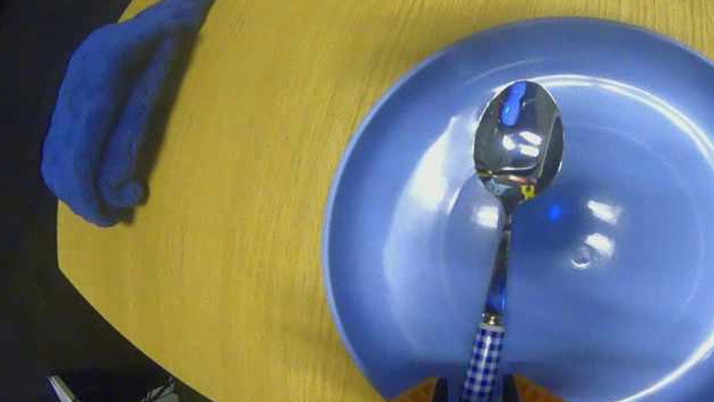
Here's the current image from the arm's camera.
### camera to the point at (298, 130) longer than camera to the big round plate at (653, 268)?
Yes

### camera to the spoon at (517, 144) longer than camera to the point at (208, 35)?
No

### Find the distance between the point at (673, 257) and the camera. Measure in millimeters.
109mm

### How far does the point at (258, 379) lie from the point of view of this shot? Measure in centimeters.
20cm

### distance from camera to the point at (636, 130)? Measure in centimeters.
12cm

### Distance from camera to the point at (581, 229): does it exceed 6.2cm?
Yes

